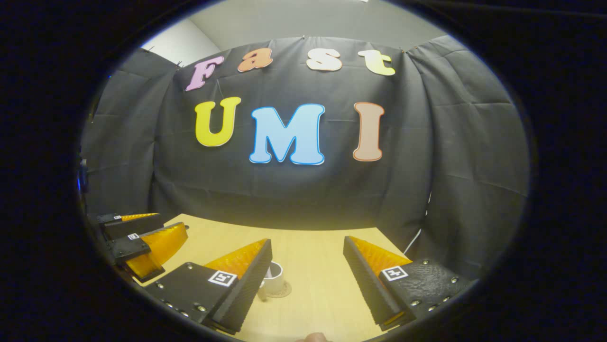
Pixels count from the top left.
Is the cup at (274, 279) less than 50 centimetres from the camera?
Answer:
Yes
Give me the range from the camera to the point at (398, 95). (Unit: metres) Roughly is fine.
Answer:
0.59 metres
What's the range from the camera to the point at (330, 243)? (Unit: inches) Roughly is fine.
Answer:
23 inches
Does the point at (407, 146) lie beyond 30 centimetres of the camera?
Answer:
Yes
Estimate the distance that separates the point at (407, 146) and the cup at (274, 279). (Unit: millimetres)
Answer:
800 millimetres
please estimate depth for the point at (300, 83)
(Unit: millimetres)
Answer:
634 millimetres
